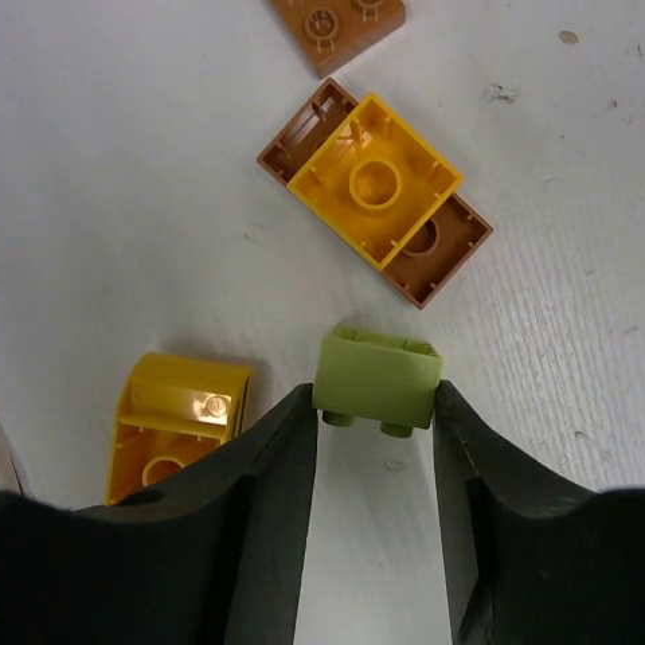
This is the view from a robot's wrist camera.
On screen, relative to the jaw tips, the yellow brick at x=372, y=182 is higher.
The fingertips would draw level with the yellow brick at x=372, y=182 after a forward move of 3 centimeters.
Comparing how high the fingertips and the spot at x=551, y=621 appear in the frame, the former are higher.
